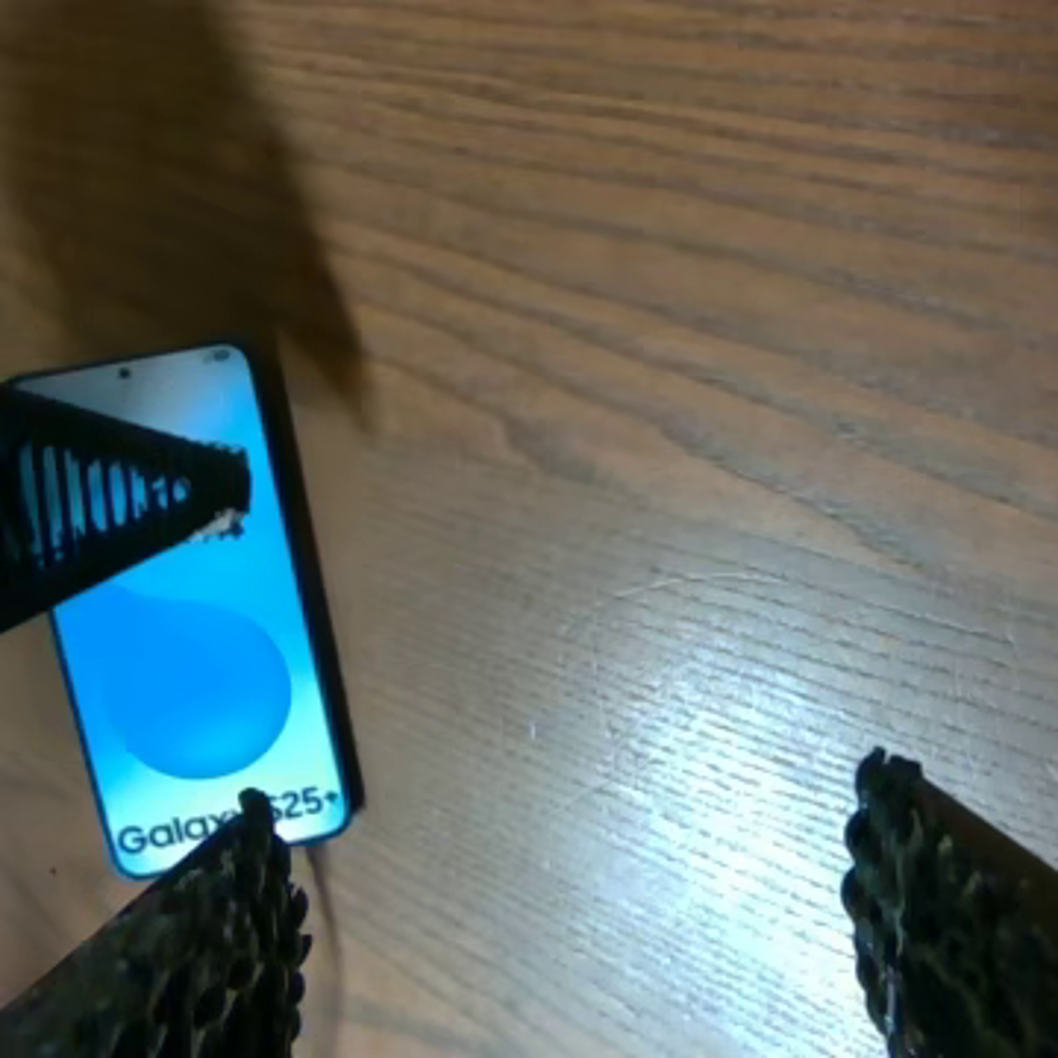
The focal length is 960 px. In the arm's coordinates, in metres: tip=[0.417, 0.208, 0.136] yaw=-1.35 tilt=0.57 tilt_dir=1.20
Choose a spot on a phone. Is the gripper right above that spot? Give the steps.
Phone: at (201, 662)
Going straight down, the gripper lands at: (839, 607)
Error right in the picture: about -0.181 m
Error up in the picture: about -0.031 m
Picture right, in the arm's axes = (cos(yaw), sin(yaw)) = (cos(-1.35), sin(-1.35)) = (0.219, -0.976)
Picture up, in the arm's axes = (-sin(yaw), cos(yaw)) = (0.976, 0.219)
Move = error right * picture right + error up * picture up = -0.181 * (0.219, -0.976) + (-0.031) * (0.976, 0.219) = (-0.070, 0.170) m
Target = tip + move = (0.417, 0.208) + (-0.070, 0.170) = (0.347, 0.378) m
Length of the move = sqrt((-0.070)^2 + 0.170^2) = 0.184 m
Lined up (within 0.02 m)? 0.184 >= 0.02, so no
